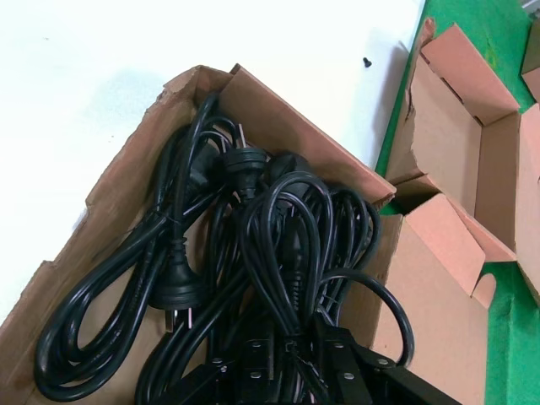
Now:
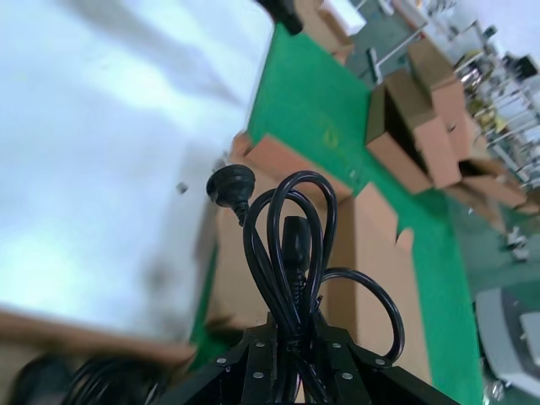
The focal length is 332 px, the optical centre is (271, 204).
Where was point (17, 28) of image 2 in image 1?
out of view
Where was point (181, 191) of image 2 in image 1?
[365, 66]
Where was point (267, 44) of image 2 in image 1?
out of view
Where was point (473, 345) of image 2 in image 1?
out of view
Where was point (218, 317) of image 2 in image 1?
[410, 173]
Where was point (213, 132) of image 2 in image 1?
[391, 19]
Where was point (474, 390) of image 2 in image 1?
out of view
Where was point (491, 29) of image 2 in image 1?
out of view
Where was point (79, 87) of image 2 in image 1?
out of view
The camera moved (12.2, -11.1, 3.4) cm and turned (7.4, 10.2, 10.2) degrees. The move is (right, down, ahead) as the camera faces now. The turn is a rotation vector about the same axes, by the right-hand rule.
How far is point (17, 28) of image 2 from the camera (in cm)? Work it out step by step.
Same point in image 1: out of view, so can't triangulate
Depth ≈ 36.4 cm
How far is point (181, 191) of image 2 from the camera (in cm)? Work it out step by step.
Same point in image 1: (365, 66)
Lens distortion: small
With the camera's turn undone = (365, 66) rotated by (-7.4, -10.2, -10.2) degrees = (281, 109)
Shift in x = 281 − 181 = 100 px
Pixels from centre = 281 − 271 = 10 px
Depth = (focal length × move right − pixels from centre × move ahead) ÷ shift = (332 × 12.2 − 10 × 3.4) ÷ 100 = (4050.4 − 34) ÷ 100 = 4016.4 ÷ 100 = 40.2 cm
